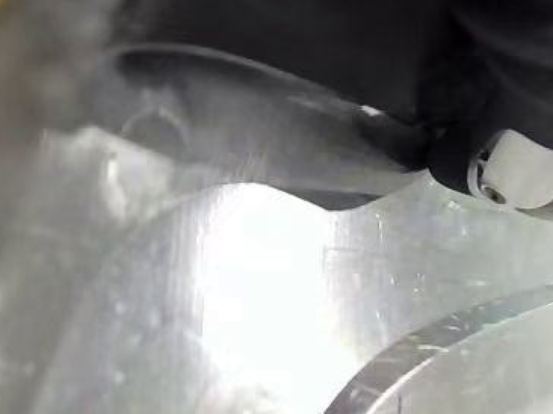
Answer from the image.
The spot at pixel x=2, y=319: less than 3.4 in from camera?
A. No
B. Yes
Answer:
A.
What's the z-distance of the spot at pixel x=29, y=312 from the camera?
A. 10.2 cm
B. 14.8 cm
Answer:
B.
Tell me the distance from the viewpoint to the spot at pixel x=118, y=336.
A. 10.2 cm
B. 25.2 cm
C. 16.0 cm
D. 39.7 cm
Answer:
C.
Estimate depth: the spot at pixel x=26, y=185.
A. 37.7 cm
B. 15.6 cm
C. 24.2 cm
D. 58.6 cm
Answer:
B.
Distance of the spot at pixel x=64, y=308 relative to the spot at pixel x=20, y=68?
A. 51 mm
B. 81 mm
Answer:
B.
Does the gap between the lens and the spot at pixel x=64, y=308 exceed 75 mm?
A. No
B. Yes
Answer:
B.
